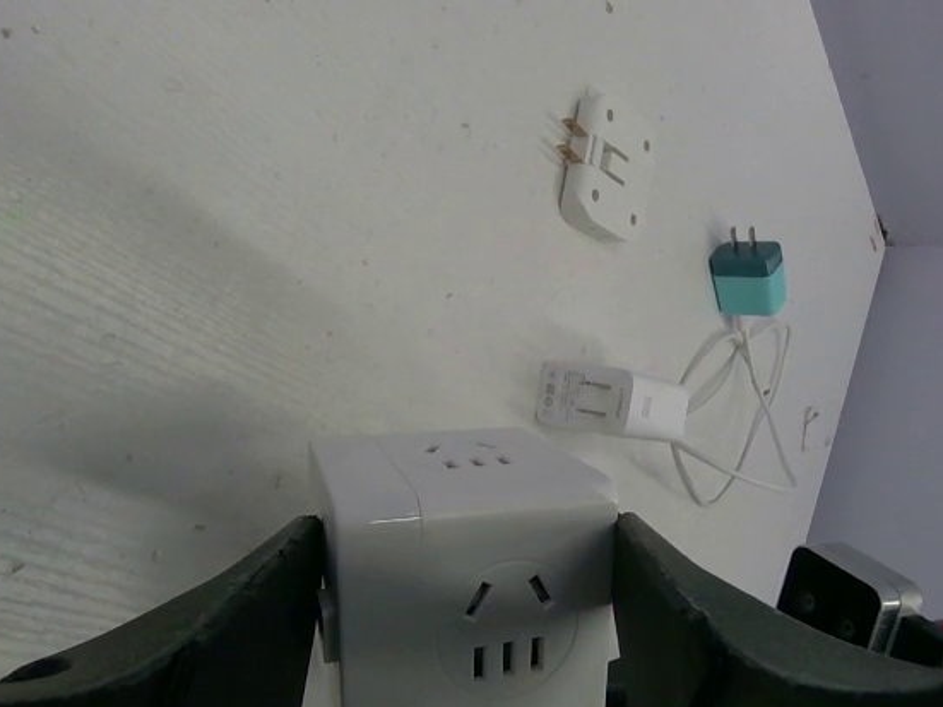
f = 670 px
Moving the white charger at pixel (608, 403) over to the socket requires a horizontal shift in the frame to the left.
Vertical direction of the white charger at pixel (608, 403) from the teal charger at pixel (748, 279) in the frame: down
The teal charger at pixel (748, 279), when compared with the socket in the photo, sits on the right.
